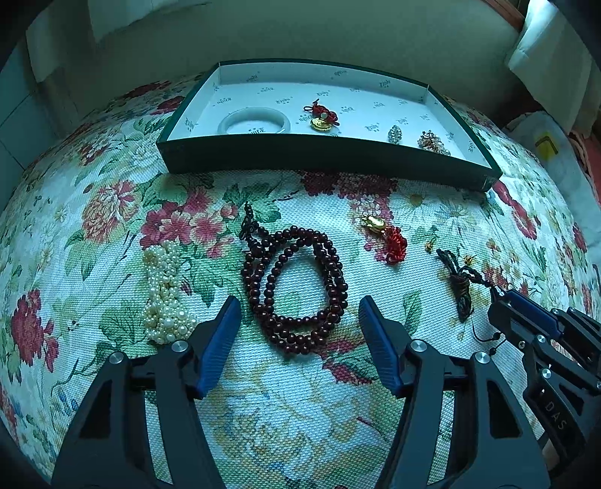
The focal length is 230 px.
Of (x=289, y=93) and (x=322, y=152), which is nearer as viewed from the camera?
(x=322, y=152)

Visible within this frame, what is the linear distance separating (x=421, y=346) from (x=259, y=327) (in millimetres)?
83

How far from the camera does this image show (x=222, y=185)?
167 millimetres

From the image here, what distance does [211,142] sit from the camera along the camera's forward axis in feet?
0.477

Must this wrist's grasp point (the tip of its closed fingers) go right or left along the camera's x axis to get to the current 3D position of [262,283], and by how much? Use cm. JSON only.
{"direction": "left", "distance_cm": 2.2}

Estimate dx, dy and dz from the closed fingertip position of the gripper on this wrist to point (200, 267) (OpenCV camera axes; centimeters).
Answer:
(-6.1, -2.0, 0.3)

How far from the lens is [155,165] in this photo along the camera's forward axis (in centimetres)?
17.6

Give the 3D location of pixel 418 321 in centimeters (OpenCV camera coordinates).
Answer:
(7.5, 4.9, 12.7)

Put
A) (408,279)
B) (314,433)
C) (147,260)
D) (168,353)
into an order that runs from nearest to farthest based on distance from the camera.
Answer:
(168,353) → (314,433) → (147,260) → (408,279)

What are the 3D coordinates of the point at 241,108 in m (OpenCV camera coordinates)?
(-0.067, -0.153, 0.225)

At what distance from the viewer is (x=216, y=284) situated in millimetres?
129

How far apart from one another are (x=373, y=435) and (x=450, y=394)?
58 millimetres

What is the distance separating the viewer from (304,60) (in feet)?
0.835

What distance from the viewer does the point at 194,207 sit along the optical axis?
0.510 feet

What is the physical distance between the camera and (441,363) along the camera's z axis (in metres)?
0.064

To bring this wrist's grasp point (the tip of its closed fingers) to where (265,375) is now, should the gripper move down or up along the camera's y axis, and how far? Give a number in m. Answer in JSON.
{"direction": "down", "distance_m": 0.035}

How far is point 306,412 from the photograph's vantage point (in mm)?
98

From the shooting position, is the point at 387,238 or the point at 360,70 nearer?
the point at 387,238

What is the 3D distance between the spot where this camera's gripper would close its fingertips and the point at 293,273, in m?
0.018

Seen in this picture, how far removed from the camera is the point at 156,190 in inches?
6.33

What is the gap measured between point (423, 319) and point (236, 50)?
0.558m

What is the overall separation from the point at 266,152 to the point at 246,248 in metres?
0.072

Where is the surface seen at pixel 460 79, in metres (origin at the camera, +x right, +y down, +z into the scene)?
(0.454, -0.462, 0.410)

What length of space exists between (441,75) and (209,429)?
2.534ft

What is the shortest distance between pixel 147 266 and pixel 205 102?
209 mm

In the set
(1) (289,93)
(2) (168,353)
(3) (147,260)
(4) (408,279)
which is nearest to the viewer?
(2) (168,353)

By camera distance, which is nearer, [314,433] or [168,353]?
[168,353]
